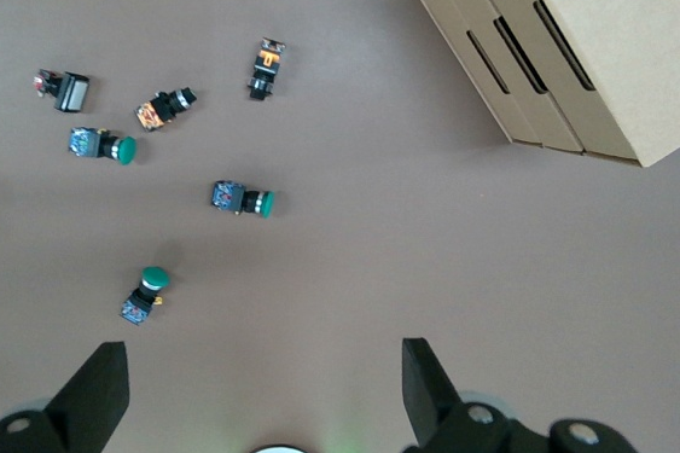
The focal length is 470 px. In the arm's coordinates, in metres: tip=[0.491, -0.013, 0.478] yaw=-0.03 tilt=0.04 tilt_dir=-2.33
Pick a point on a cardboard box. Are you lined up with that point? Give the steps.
Cardboard box: at (554, 6)
Going straight down, the gripper lands at: (294, 169)
Offset right in the picture ≈ 0.213 m
Offset up in the picture ≈ 0.161 m
Picture right, in the arm's axes = (cos(yaw), sin(yaw)) = (cos(-0.03), sin(-0.03)) = (1.000, -0.030)
Picture up, in the arm's axes = (-sin(yaw), cos(yaw)) = (0.030, 1.000)
Move = offset right * picture right + offset up * picture up = 0.213 * (1.000, -0.030) + 0.161 * (0.030, 1.000) = (0.218, 0.155) m
New position = tip + move = (0.491, -0.013) + (0.218, 0.155) = (0.709, 0.142) m
Length of the move = sqrt(0.218^2 + 0.155^2) = 0.267 m
Lined up (within 0.02 m)? 0.267 >= 0.02, so no
